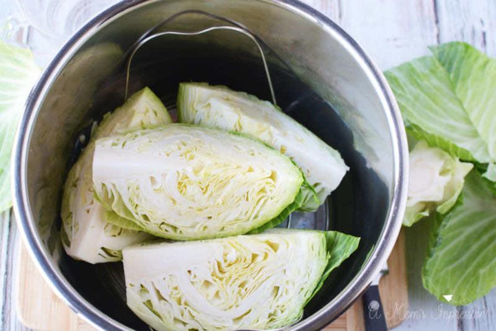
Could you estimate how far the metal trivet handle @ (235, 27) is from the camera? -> 417 mm
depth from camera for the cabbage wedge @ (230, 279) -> 375 mm
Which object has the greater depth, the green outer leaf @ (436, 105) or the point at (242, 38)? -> The green outer leaf @ (436, 105)
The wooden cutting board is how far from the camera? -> 431 mm
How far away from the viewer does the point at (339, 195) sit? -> 459 mm
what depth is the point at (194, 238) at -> 388 mm
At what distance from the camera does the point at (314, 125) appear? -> 463 mm
